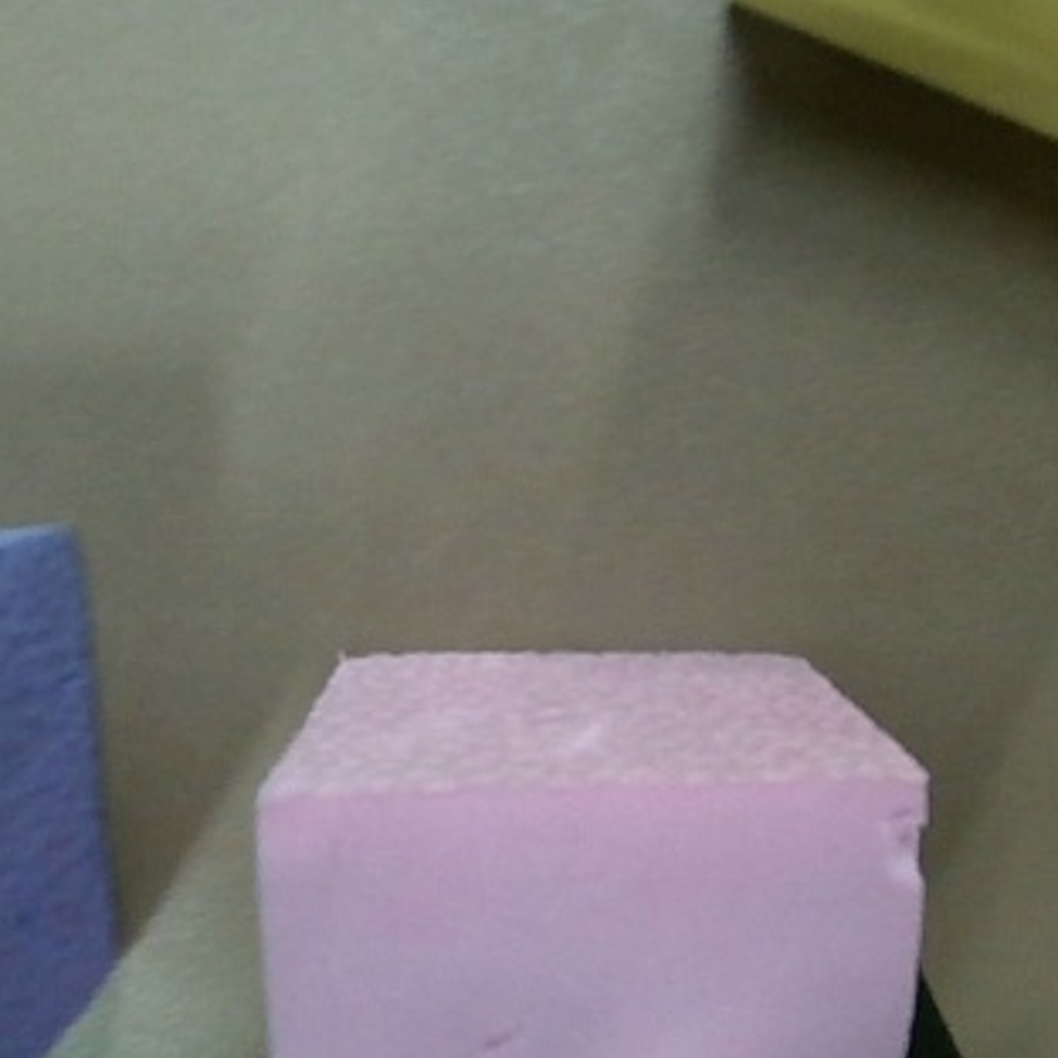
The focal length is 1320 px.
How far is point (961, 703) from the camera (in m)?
0.180
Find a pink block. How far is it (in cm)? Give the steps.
Position in the image: (591, 903)
Edge pixels: (269, 995), (913, 995)
Span in the image = 913 - 269 = 644 px
True span: about 5.8 cm
Depth = focal length * true span / span in the image = 1320 * 5.8 / 644 = 11.9 cm
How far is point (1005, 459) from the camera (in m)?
0.177
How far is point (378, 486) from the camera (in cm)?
17.0
